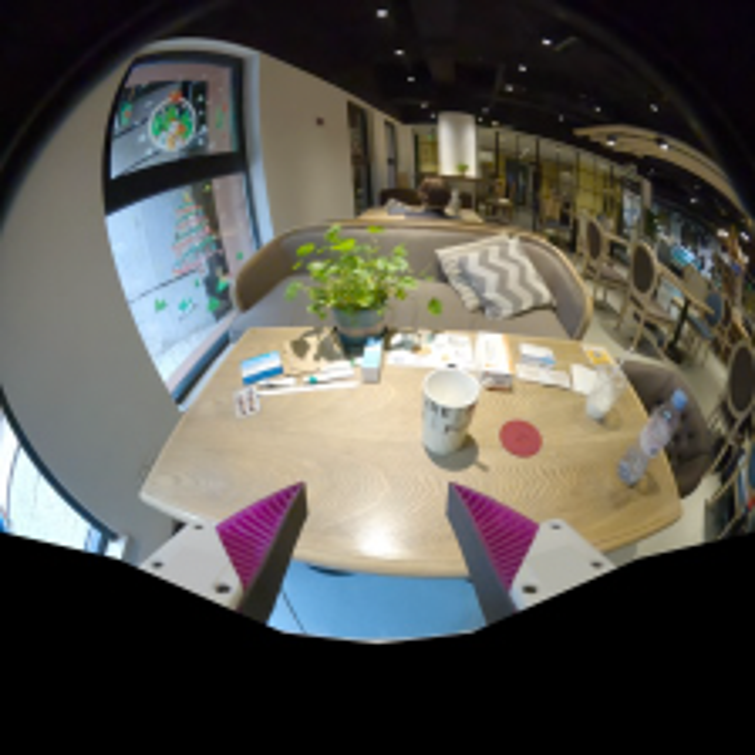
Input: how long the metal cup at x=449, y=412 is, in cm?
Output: Roughly 14.7 centimeters at its longest.
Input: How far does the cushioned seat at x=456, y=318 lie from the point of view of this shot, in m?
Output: Maybe 1.298 meters.
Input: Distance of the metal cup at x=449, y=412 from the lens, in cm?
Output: 42.5 centimeters.
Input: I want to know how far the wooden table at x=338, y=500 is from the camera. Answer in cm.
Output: I'd say 44.3 centimeters.
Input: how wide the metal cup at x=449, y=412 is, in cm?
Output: My estimate is 7.8 centimeters.
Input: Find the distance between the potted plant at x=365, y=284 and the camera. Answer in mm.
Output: Maybe 634 millimeters.
